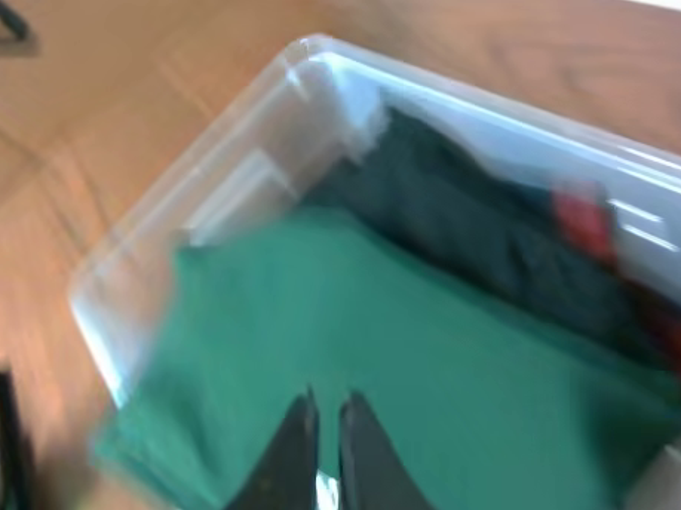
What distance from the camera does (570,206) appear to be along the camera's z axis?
0.27m

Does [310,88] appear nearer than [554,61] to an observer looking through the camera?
Yes

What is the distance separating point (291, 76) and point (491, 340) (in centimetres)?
24.4

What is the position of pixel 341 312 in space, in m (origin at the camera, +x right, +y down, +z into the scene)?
(0.001, 0.031, 0.260)

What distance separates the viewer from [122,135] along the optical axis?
0.71m

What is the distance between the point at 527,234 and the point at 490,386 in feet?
0.29

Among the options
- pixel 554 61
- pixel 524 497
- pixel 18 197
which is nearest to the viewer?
pixel 524 497

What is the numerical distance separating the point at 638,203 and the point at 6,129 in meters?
0.85

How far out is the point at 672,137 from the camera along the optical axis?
36.7cm

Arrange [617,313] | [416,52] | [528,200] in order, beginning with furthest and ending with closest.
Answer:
[416,52] > [528,200] > [617,313]

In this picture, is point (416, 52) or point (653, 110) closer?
point (653, 110)

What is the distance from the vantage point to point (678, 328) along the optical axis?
0.866ft

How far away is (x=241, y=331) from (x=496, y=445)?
146mm

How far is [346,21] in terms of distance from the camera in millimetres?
615

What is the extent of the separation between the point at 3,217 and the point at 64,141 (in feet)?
0.51

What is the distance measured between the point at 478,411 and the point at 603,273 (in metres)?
0.10

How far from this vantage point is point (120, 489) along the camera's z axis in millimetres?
409

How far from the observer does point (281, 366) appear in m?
0.26

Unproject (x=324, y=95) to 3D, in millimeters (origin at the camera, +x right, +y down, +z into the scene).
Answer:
(-13, -126, 380)

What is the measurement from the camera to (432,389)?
0.23m

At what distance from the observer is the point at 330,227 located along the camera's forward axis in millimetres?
285

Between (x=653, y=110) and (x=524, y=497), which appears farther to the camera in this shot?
(x=653, y=110)

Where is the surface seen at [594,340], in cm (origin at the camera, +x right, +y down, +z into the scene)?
(12.3, 4.1, 23.5)
